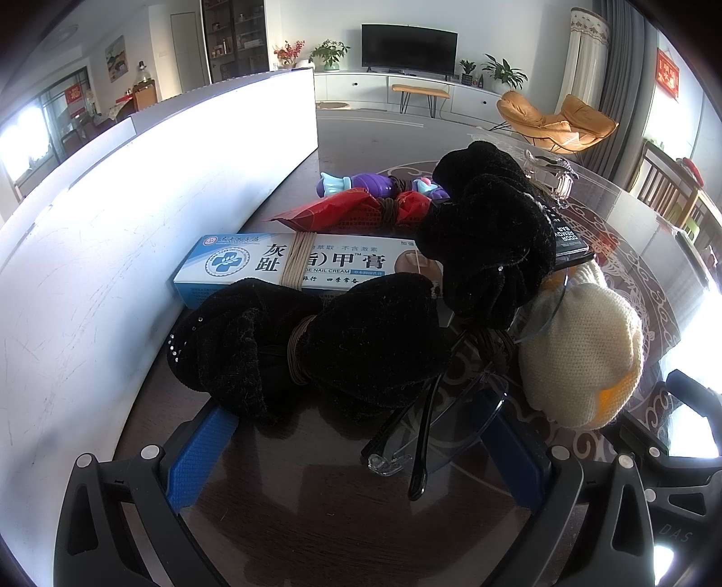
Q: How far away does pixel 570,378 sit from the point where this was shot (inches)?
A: 3.3
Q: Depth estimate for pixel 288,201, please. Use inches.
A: 8.3
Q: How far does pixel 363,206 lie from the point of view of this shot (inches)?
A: 6.1
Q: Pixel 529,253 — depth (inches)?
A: 3.2
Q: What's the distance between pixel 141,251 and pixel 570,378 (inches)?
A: 7.7
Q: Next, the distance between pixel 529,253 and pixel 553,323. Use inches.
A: 1.5
